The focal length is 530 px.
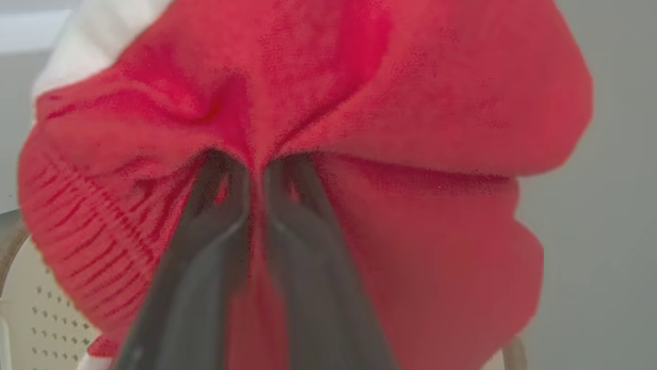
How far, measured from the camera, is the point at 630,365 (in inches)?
18.29

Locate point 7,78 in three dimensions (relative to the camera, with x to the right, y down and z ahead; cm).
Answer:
(-18.4, -6.0, 28.0)

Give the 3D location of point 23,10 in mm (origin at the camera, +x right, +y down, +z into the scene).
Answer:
(-166, -94, 261)

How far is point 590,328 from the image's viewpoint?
47.4 cm

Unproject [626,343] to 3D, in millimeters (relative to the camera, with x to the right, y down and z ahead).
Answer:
(238, 126, 471)

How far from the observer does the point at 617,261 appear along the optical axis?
0.499 meters

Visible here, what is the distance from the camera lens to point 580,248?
0.502 metres

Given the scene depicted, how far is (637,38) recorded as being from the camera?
0.604 meters

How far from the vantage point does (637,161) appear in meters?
0.543

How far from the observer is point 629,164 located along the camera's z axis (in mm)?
540

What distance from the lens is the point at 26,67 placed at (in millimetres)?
277

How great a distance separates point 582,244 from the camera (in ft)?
1.654
